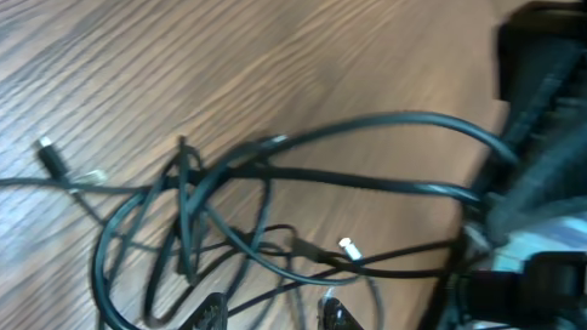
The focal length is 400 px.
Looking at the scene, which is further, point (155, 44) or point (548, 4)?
point (155, 44)

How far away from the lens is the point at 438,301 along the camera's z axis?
503mm

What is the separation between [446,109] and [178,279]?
485 millimetres

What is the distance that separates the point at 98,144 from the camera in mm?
278

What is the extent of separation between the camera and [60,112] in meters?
0.265

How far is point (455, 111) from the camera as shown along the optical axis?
63.3 cm

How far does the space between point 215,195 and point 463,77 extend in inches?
20.53

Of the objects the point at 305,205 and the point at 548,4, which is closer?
the point at 548,4

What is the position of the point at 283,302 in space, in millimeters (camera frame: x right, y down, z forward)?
(-10, 127, 360)

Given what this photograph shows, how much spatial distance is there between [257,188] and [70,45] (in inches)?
7.34

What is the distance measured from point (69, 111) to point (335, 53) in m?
0.299

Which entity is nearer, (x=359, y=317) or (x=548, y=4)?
(x=548, y=4)

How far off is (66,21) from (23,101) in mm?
68

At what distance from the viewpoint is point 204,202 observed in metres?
0.325

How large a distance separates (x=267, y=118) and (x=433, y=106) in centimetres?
31.7

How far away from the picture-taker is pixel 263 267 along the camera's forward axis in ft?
1.158

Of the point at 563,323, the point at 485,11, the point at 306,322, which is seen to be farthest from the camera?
the point at 485,11

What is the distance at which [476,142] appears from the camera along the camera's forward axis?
0.665 m

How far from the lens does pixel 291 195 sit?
38.7 centimetres

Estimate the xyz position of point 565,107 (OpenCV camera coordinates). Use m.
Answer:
(0.098, -0.021, 0.145)

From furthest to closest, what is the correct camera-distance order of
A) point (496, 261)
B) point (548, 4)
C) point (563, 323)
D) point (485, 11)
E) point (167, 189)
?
point (485, 11), point (496, 261), point (563, 323), point (167, 189), point (548, 4)

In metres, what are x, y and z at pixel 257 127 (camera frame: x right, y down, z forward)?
(-0.034, -0.035, 0.373)

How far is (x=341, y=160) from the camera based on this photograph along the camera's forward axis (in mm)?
443
